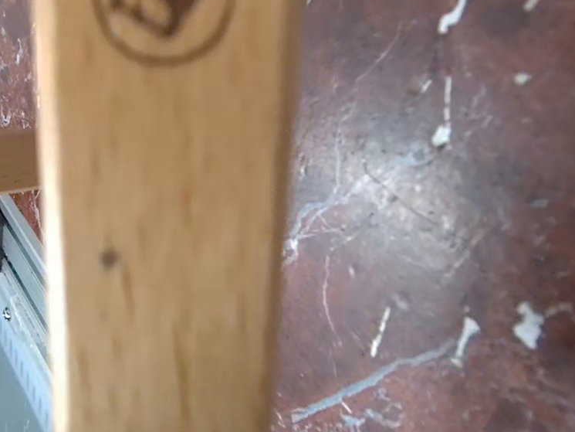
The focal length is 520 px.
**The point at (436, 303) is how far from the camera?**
Around 135 millimeters.

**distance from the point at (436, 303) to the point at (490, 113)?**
Around 43 millimeters.

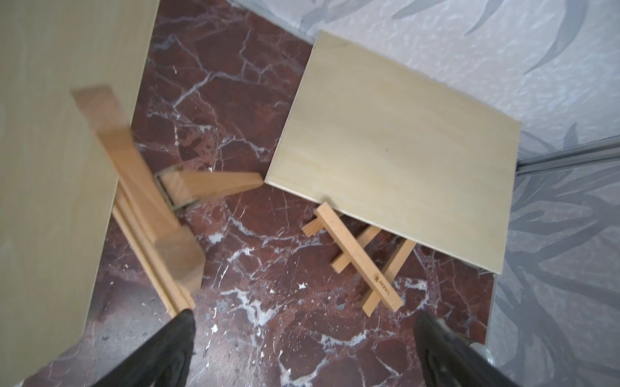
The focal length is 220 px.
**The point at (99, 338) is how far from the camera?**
Around 288 millimeters.

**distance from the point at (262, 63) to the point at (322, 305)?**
Around 404 millimeters.

